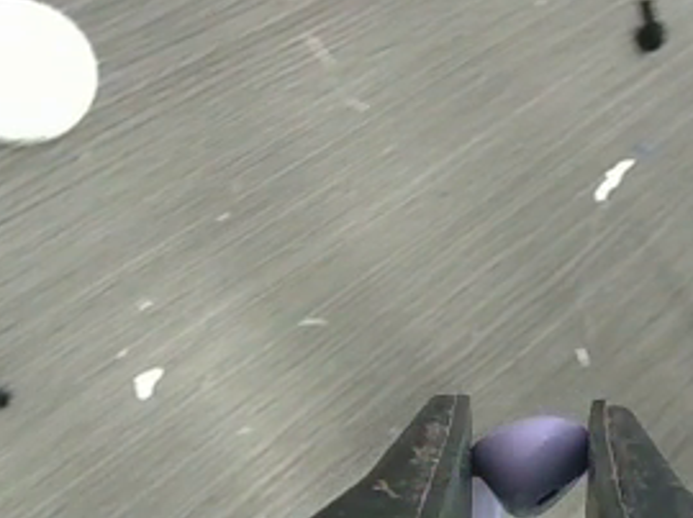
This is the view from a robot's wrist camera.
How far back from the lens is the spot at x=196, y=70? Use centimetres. ~39.9 cm.
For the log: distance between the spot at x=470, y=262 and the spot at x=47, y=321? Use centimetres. ~16.6 cm.
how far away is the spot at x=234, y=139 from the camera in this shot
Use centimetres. ~39.8 cm.
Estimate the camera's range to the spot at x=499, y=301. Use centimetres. ~42.4 cm.
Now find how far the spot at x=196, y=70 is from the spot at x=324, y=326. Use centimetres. ~10.8 cm.
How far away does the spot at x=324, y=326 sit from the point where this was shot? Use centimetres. ~39.0 cm.
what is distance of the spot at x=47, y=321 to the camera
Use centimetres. ~35.3 cm.
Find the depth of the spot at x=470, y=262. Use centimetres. ~42.3 cm.
